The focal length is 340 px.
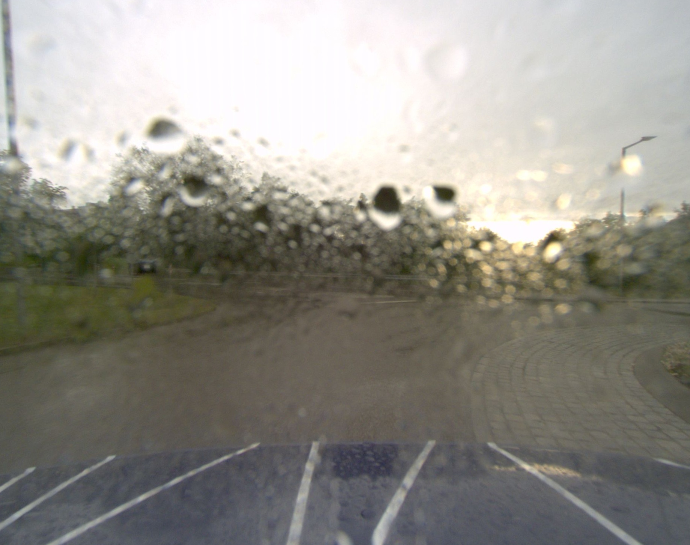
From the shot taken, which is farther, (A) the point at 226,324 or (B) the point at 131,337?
(A) the point at 226,324

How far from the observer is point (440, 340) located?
8.24 m

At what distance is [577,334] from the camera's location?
9312 mm

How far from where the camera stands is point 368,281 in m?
27.7

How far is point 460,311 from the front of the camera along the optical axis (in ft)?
45.3

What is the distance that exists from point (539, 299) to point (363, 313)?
11.2m

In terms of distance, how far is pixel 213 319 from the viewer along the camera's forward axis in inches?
426

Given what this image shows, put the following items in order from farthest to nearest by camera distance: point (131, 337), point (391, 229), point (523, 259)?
point (523, 259), point (391, 229), point (131, 337)

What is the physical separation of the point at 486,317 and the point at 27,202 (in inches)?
1900

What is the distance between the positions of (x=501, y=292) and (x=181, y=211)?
29985 millimetres

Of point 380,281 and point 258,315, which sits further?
point 380,281

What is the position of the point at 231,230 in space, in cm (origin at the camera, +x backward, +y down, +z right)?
(-3351, -424, -1154)

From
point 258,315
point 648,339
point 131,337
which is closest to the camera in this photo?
point 131,337

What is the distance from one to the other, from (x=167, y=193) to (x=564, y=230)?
38.0 m

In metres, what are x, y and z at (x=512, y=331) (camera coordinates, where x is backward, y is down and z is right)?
(-9.40, 1.55, 4.34)

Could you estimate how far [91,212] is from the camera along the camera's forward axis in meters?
72.1

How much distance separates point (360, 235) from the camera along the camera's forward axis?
28.4 metres

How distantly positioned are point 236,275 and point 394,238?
16179 mm

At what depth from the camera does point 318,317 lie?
11.2m

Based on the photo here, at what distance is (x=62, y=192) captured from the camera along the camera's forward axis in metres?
39.9

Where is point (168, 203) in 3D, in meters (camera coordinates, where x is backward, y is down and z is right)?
(-31.41, -6.58, -17.04)

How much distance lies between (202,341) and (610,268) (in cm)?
2822

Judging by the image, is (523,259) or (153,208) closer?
(153,208)
